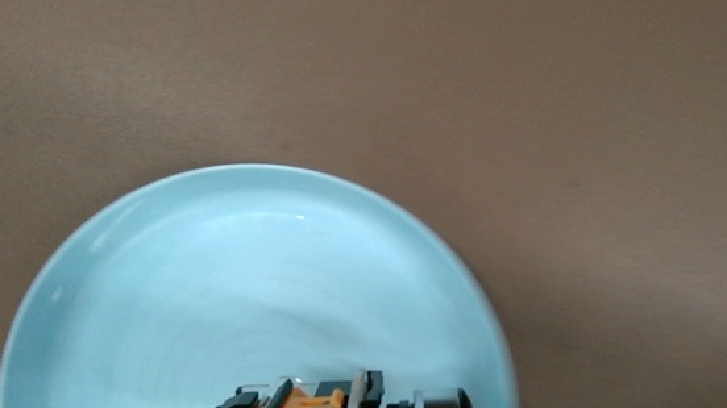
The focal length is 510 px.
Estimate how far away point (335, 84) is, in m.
0.193
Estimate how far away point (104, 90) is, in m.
0.190
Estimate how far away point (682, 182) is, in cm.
20.0
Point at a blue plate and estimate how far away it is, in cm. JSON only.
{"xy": [219, 278], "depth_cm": 18.9}
